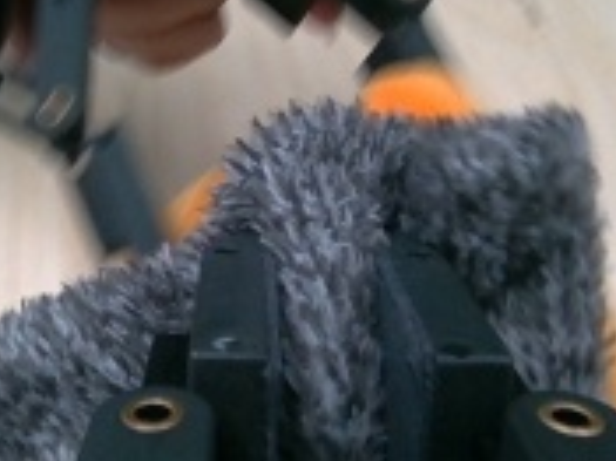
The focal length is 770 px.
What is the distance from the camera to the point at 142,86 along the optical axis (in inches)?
12.89

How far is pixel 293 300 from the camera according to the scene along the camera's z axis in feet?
0.293

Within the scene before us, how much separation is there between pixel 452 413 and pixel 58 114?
0.101 m

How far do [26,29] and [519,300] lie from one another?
11.7 cm

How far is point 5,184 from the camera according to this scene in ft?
0.937

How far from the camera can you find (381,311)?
8.9 cm

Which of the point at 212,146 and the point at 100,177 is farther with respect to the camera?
the point at 212,146

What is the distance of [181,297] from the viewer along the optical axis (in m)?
0.098

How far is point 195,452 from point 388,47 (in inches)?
4.96

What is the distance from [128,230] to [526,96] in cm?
24.1

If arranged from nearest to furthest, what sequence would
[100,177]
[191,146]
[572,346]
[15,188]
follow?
[572,346] < [100,177] < [15,188] < [191,146]

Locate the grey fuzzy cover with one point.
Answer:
(498, 212)

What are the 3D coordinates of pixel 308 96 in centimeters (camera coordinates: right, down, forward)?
(-0.1, -5.7, 32.7)

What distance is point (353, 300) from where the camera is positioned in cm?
8.9

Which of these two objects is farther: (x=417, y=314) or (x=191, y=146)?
(x=191, y=146)

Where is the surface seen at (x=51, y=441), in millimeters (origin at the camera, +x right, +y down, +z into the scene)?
(-32, 27, 93)

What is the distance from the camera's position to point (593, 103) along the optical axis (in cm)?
33.5

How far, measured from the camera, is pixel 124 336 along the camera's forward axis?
3.76 inches
